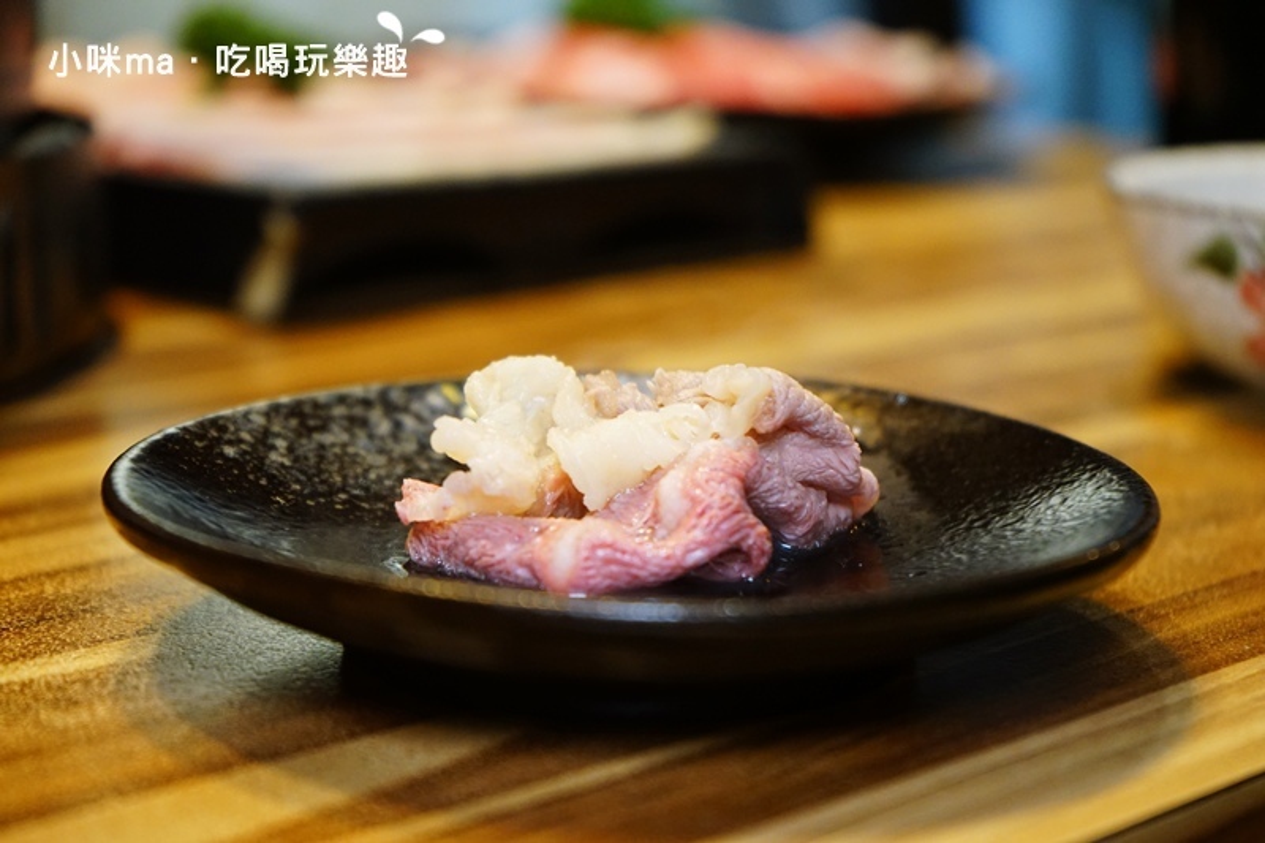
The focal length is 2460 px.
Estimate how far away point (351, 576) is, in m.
0.390
